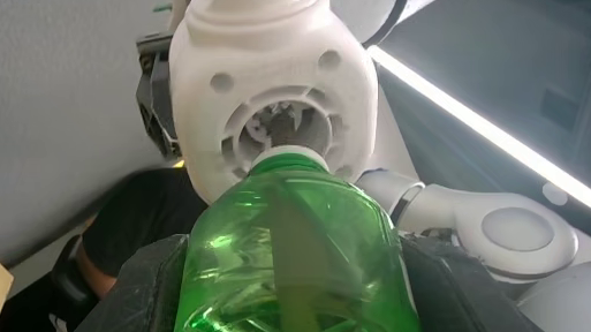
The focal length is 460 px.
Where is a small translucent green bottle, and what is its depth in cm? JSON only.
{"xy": [298, 319], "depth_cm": 7.3}
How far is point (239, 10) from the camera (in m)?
0.10
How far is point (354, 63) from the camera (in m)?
0.11
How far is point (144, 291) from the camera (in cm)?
7.2
